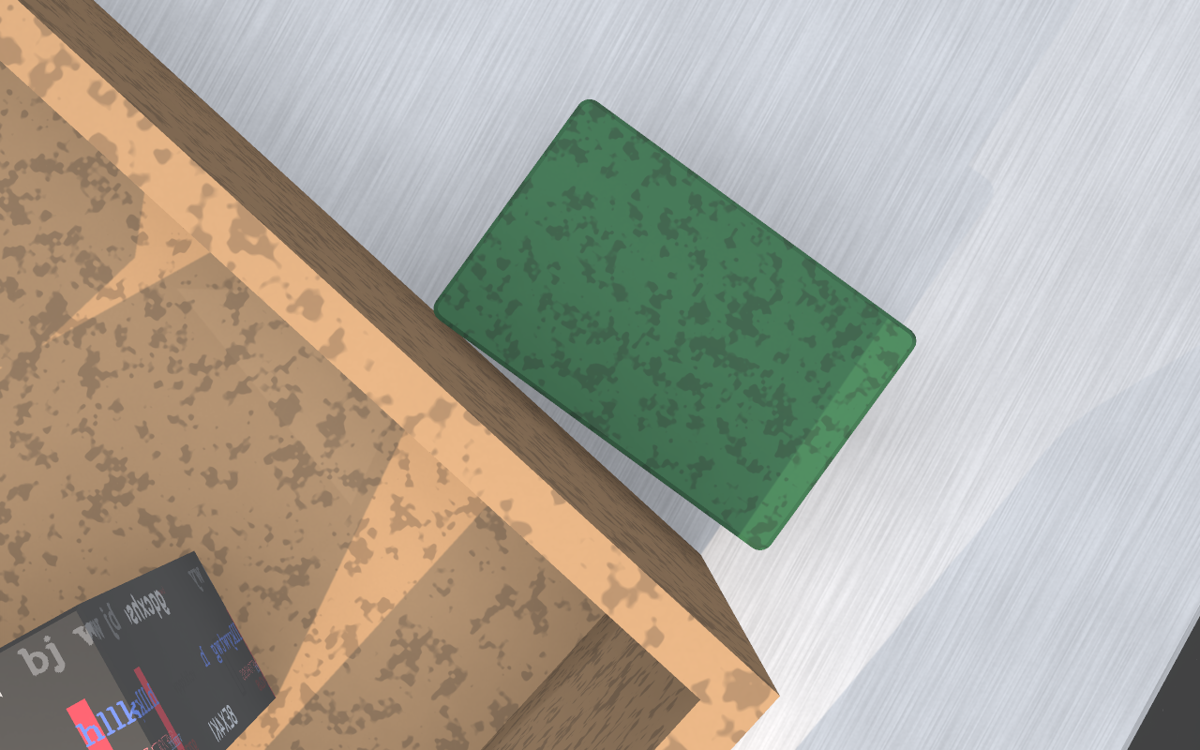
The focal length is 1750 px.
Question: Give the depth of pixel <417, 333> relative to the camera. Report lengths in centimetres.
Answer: 28.3 cm

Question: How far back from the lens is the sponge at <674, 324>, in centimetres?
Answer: 35.9 cm

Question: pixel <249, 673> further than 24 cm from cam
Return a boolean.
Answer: true

